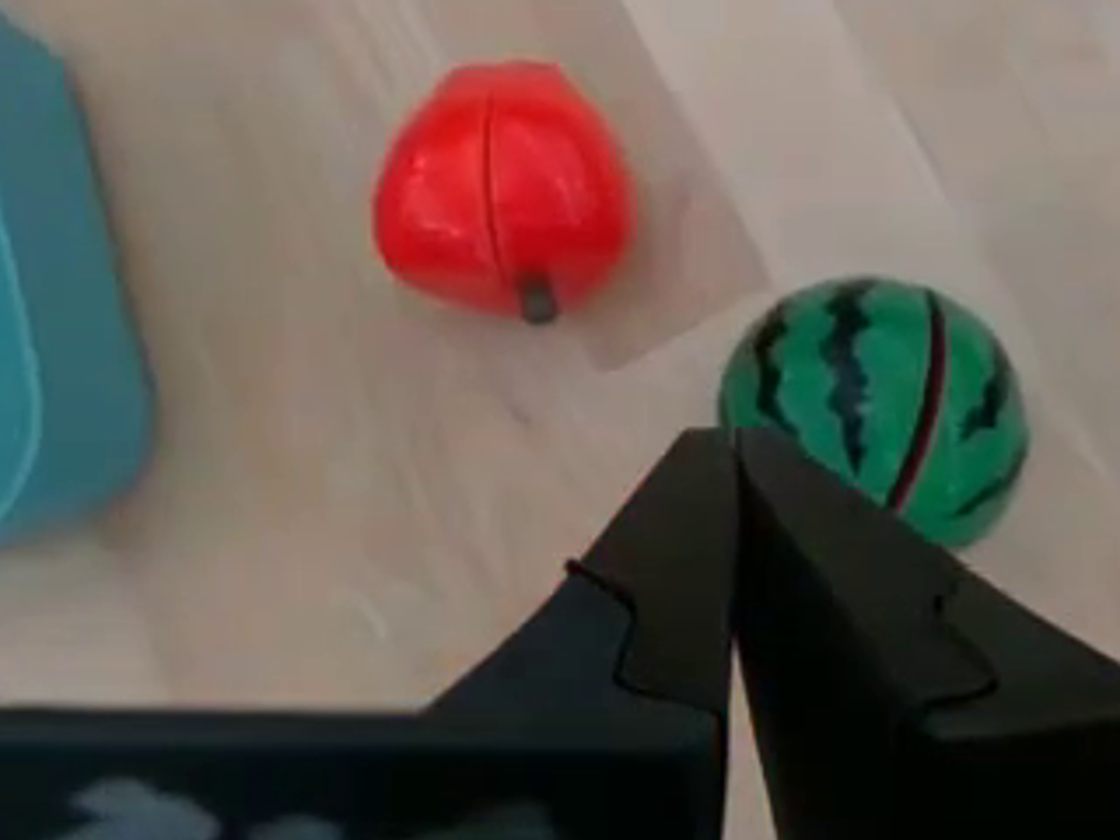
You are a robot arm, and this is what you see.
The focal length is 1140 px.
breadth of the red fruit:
2 inches
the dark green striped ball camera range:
8 inches
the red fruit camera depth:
9 inches
